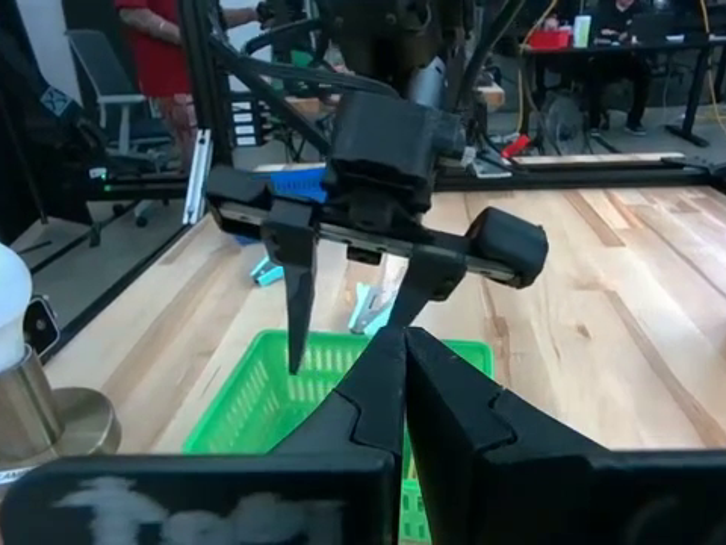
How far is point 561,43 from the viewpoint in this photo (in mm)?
3408

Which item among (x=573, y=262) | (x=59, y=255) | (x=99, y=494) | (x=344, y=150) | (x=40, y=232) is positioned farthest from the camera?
(x=40, y=232)

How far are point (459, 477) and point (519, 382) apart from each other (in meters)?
0.312

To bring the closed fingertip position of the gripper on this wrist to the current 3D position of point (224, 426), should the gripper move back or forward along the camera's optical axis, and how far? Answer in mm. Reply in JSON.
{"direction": "forward", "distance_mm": 170}

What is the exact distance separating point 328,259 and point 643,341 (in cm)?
32.3

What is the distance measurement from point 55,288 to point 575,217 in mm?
2523

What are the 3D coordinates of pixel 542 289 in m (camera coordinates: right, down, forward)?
(0.173, 0.017, 0.471)

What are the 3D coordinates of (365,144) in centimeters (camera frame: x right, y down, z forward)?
(0.1, -5.9, 22.6)

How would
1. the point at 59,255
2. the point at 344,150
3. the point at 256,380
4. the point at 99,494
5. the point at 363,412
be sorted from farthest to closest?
the point at 59,255 > the point at 256,380 > the point at 344,150 > the point at 363,412 > the point at 99,494

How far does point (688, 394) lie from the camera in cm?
33.8

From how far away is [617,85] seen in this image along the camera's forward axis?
3489 mm

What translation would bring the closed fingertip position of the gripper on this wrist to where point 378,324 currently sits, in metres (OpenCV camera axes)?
(0.002, 0.027, 0.320)

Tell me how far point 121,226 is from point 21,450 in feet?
10.428

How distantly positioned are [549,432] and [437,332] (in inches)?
14.26

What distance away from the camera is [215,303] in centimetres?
49.1

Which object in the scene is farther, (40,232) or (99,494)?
(40,232)

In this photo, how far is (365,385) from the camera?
7.6 cm

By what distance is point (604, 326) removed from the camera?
1.355 ft

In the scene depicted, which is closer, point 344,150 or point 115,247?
point 344,150

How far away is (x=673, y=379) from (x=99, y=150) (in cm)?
86.5

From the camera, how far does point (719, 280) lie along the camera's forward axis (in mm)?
465

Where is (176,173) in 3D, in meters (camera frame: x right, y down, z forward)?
(-0.317, -0.168, 0.833)

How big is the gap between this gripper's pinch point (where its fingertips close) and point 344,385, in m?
0.035

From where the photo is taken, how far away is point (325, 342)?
1.085ft

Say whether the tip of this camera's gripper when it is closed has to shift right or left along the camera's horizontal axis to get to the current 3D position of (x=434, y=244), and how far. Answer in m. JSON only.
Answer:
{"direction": "right", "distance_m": 0.025}

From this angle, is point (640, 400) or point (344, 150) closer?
point (344, 150)

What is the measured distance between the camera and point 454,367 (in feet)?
0.274
